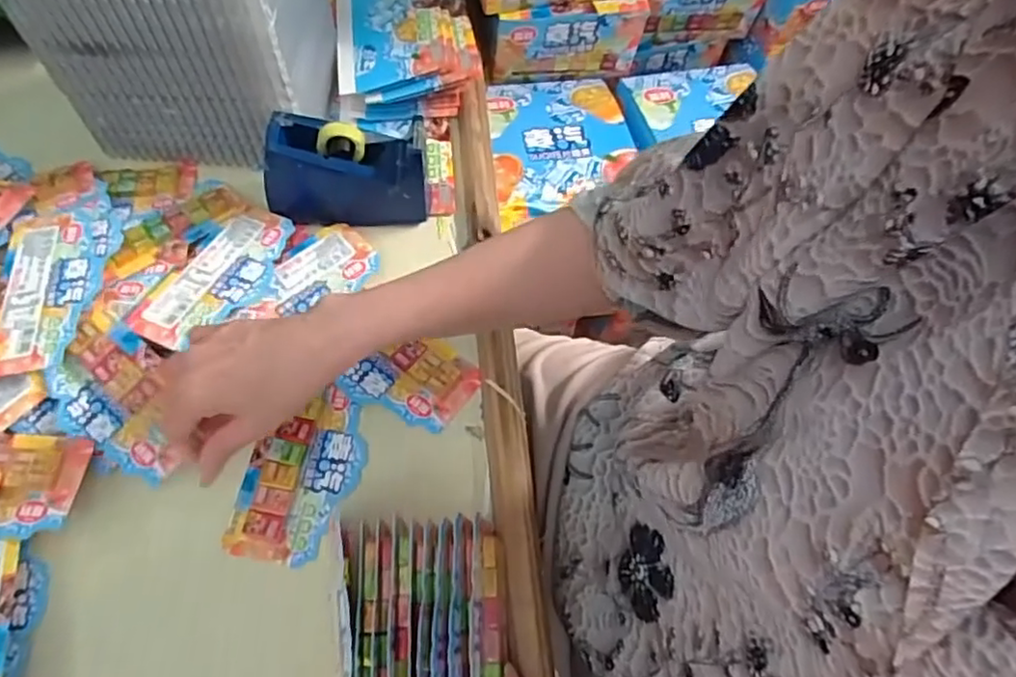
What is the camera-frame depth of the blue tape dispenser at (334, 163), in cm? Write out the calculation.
Opposite edges: (263, 168), (425, 177)
True size across the view: about 13.6 cm
Size in pixels = sqrt((425 - 263)^2 + (177 - 168)^2) = 162 px
Focal length: about 650 px
Distance from the camera = focal length * true size / size in pixels = 650 * 13.6 / 162 = 54.6 cm
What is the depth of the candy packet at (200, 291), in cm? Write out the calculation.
Opposite edges: (153, 345), (285, 219)
True size across the view: about 14.6 cm
Size in pixels = sqrt((285 - 153)^2 + (345 - 219)^2) = 182 px
Distance from the camera = focal length * true size / size in pixels = 650 * 14.6 / 182 = 52.1 cm
